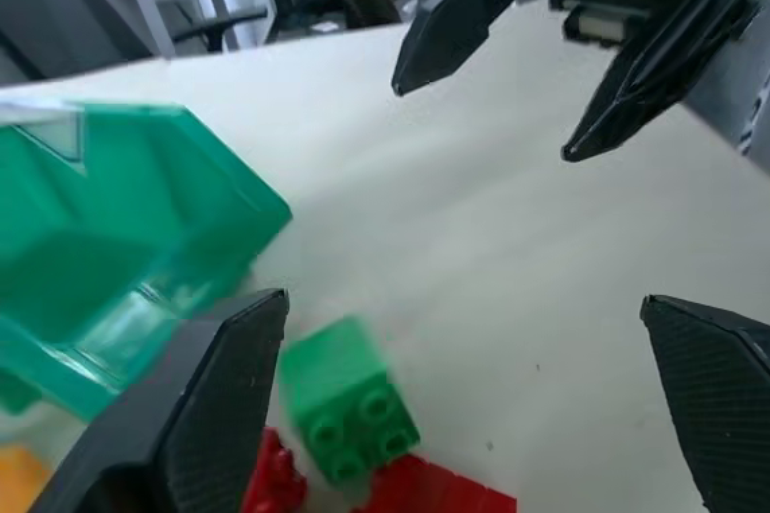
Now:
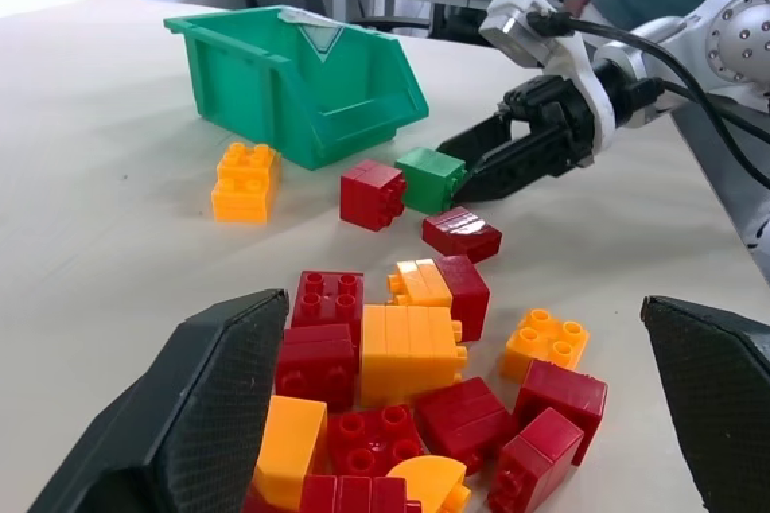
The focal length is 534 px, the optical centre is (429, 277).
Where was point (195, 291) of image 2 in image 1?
out of view
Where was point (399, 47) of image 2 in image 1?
[193, 122]
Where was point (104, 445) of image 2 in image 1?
on the gripper
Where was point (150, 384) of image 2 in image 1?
on the gripper
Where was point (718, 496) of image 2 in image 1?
on the gripper
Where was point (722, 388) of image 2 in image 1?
on the gripper
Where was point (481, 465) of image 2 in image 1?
out of view
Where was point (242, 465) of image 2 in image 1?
on the gripper
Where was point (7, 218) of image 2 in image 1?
out of view
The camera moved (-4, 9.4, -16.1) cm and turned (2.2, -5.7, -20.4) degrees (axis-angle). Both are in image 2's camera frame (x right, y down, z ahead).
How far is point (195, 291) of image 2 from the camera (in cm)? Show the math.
Same point in image 1: out of view, so can't triangulate
Depth by eye ≈ 28.6 cm
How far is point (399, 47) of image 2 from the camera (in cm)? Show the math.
Same point in image 1: (193, 122)
Lens distortion: small
Corrected for the turn = (193, 122) rotated by (-2.2, 5.7, 20.4) degrees = (317, 88)
Parallax in x = 317 − 399 = -82 px
Pixels from centre = 317 − 429 = -112 px
Depth = (focal length × move right − pixels from centre × move ahead) ÷ parallax = (534 × (-4) − (-112) × (-16.1)) ÷ (-82) = (-2136 − 1803.2) ÷ (-82) = -3939.2 ÷ (-82) = 48.0 cm
